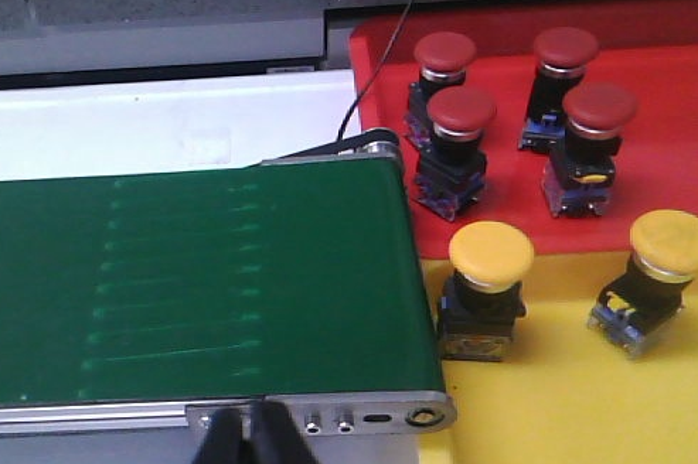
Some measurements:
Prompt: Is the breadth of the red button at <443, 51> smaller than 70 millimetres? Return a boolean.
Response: True

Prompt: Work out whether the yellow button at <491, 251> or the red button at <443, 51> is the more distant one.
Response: The red button.

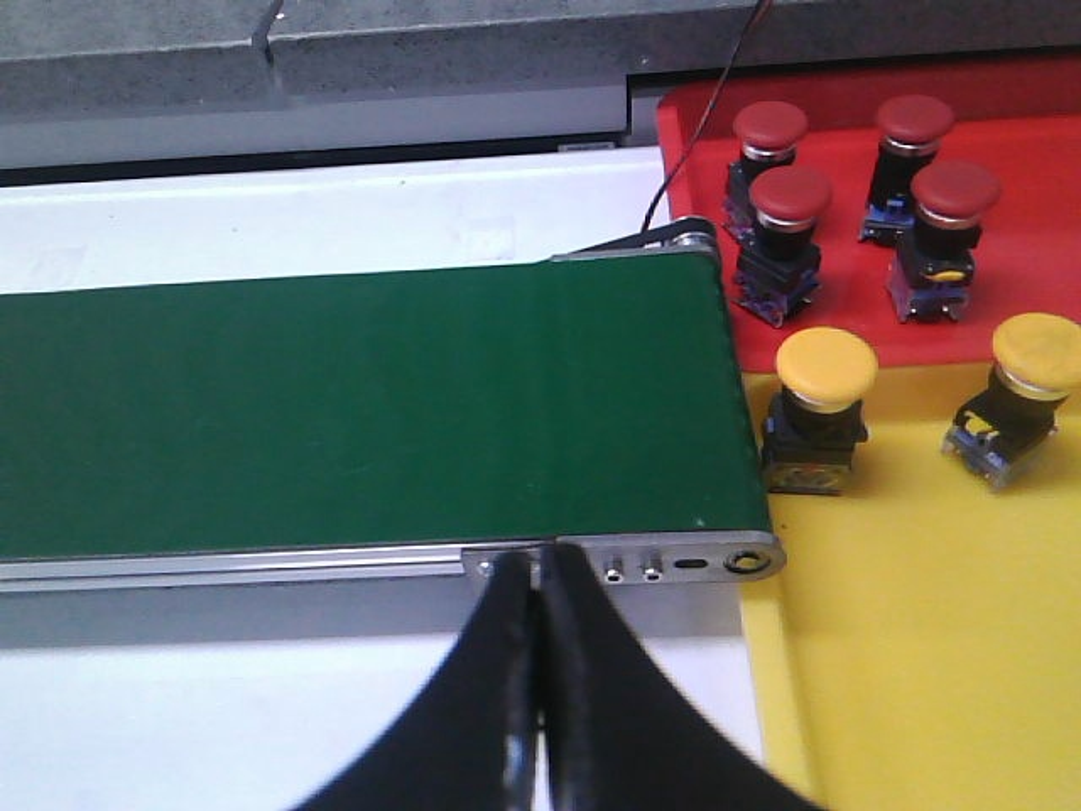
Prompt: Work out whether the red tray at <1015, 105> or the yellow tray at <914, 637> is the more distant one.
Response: The red tray.

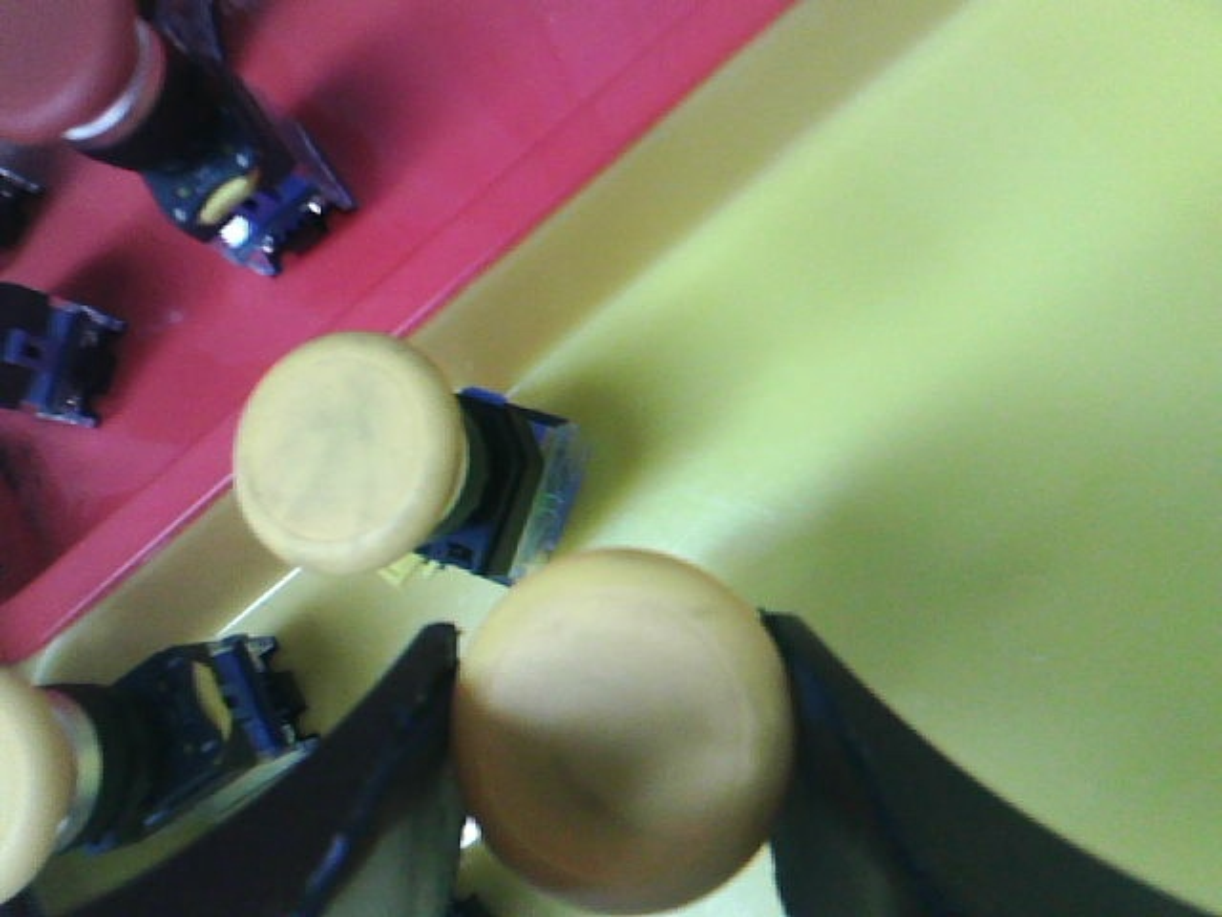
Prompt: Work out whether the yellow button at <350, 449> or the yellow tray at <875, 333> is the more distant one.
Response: The yellow tray.

